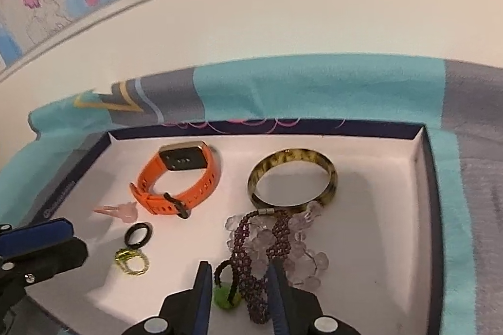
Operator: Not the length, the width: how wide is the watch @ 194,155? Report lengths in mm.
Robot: 67
